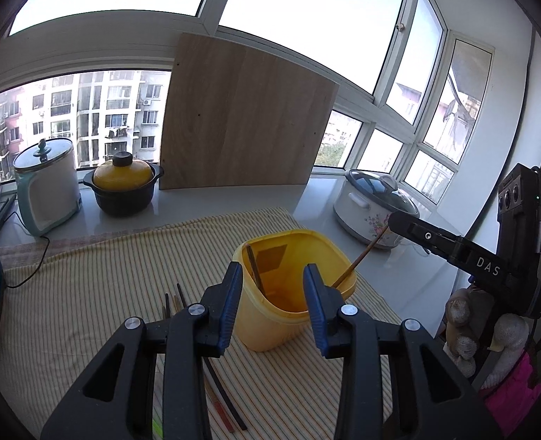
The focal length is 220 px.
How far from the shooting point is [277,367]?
0.842 ft

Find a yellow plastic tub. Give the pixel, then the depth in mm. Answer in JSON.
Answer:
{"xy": [270, 330], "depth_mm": 212}

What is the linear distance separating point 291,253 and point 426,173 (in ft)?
5.416

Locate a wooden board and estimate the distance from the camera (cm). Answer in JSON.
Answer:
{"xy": [242, 122], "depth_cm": 54.3}

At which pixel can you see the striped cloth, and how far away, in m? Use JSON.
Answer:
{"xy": [95, 291], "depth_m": 0.244}

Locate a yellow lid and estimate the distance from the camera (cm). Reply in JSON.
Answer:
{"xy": [125, 188], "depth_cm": 36.1}

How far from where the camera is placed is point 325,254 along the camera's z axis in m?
0.302

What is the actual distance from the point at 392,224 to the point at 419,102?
5.321ft

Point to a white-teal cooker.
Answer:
[46, 188]

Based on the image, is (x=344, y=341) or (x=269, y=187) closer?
(x=344, y=341)

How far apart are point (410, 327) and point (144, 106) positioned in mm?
657

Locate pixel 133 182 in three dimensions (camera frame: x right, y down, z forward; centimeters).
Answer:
(-28.3, -7.4, 37.5)

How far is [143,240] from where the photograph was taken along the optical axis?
1.199 ft

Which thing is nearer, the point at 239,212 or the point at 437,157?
the point at 239,212

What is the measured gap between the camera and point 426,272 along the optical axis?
1.907 ft

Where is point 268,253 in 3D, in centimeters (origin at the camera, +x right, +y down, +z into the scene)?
(-0.3, 4.5, 29.1)

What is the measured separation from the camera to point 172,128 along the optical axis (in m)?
0.450

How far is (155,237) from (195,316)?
0.366 meters

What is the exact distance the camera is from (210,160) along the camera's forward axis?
56.0 cm

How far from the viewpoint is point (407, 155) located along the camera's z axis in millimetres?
1388

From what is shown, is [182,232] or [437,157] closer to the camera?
[182,232]

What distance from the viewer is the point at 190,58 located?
369 millimetres
